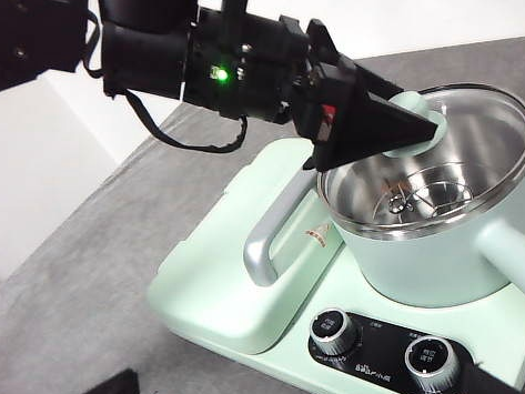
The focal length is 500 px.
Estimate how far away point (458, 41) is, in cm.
76.2
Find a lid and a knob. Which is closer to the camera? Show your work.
Lid: pixel (384, 198), depth ≈ 39.8 cm
Knob: pixel (431, 359), depth ≈ 34.1 cm
Depths: 34.1 < 39.8
Closer: knob
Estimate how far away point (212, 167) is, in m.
0.819
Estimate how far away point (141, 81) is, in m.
0.299
